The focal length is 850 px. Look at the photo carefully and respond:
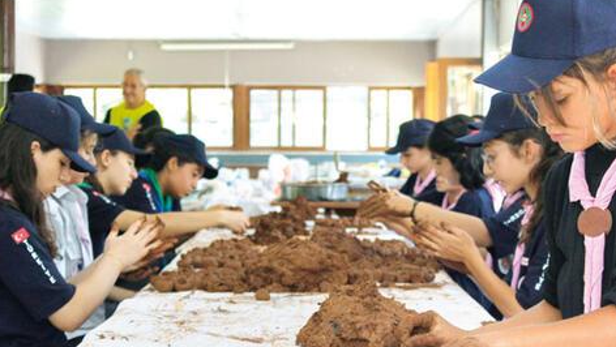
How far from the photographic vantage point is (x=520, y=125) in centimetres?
282

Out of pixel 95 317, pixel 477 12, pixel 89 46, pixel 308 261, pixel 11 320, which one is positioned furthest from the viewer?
pixel 89 46

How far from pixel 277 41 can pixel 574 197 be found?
1395cm

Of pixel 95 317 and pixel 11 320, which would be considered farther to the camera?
pixel 95 317

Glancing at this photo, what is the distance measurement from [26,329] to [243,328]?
62cm

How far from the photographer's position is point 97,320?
329 centimetres

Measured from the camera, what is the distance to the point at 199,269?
3.11 m

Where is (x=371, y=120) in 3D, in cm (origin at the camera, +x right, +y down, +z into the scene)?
(117, -97, 1569)

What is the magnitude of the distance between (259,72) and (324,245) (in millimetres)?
12509

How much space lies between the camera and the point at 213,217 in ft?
13.4

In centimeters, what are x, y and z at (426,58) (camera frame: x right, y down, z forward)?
(214, -209, 1542)

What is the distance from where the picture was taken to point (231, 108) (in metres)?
15.6

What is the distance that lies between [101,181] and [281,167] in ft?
21.2

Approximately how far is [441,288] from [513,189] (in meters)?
0.43

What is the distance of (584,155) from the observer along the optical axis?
163 cm

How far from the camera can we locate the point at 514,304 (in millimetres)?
2558

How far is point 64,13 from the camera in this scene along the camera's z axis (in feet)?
40.6

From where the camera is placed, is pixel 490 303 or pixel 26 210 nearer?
pixel 26 210

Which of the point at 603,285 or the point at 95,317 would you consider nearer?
the point at 603,285

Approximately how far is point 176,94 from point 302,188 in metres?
9.21

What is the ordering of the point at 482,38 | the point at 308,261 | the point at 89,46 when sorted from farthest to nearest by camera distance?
1. the point at 89,46
2. the point at 482,38
3. the point at 308,261

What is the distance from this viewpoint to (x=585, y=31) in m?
1.41

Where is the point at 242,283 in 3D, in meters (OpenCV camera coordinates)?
(-0.21, 0.35, 2.74)
